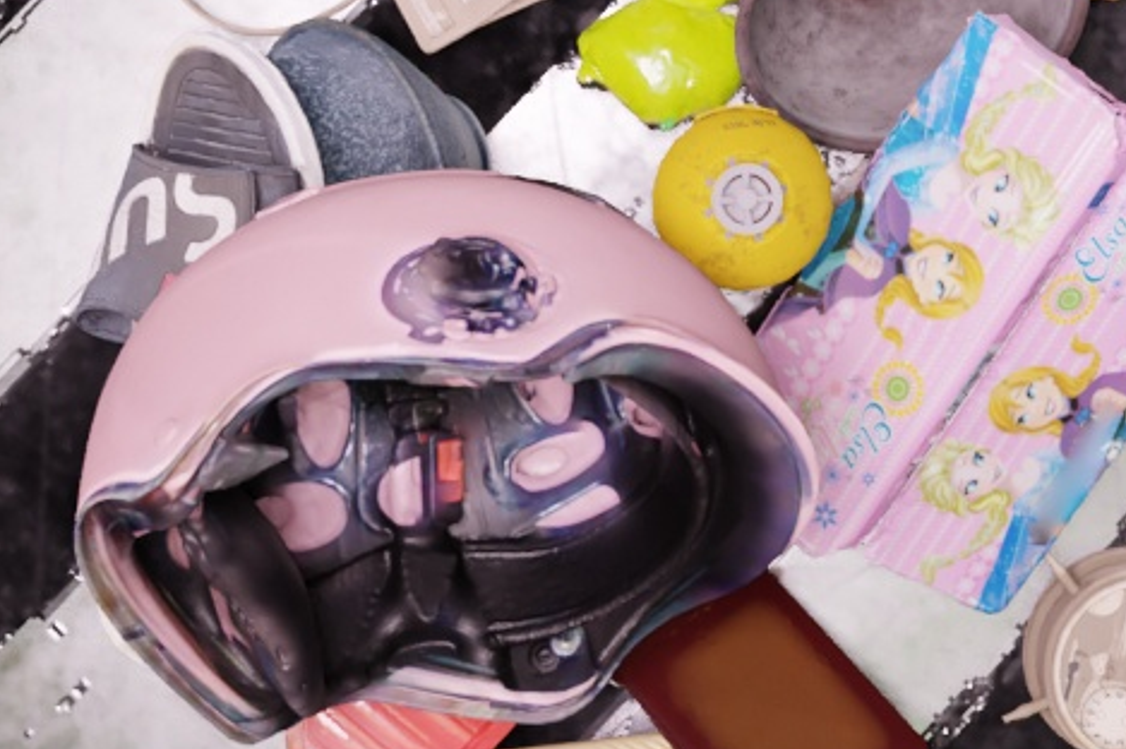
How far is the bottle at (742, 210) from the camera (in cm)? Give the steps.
Edges: (742, 104), (742, 292)
True size ≈ 7.5 cm
Size in the image = 292 − 104 = 188 px
Focal length ≈ 2200 px
Depth = focal length × true size ÷ size in the image = 2200 × 7.5 ÷ 188 = 87.8 cm
